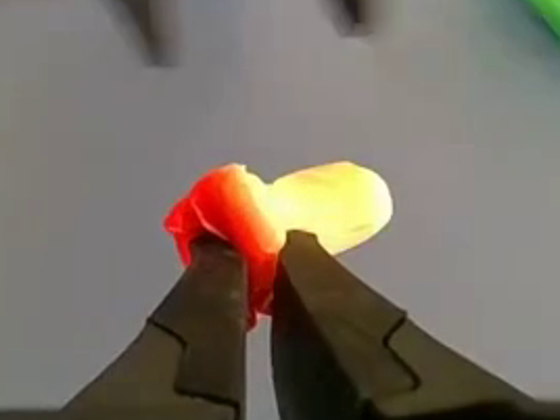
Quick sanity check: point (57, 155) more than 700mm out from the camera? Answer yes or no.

No.

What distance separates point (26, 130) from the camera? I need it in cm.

Approximately 41.4cm.

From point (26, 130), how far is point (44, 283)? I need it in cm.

Approximately 12.0cm.

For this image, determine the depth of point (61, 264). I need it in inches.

Approximately 13.8in.

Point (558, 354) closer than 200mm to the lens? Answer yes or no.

No.

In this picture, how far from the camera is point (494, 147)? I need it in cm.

Approximately 41.3cm.

